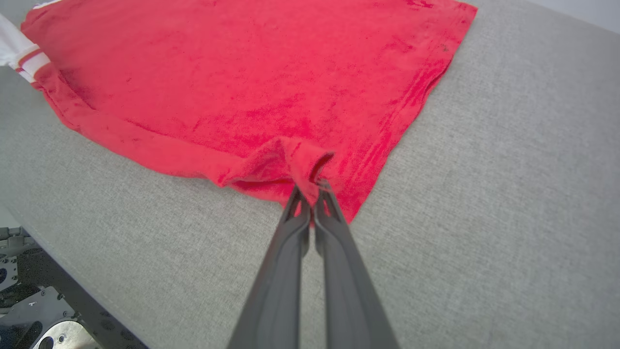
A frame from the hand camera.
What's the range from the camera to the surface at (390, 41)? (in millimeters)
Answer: It's 217 mm away.
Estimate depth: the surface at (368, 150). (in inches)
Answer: I'd estimate 6.9 in.
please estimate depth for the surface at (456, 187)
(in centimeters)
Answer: Estimated at 16.6 cm.
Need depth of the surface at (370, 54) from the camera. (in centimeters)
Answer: 21.2 cm from the camera.
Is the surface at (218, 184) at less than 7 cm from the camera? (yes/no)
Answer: no
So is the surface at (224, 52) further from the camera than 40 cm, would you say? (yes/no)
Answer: no
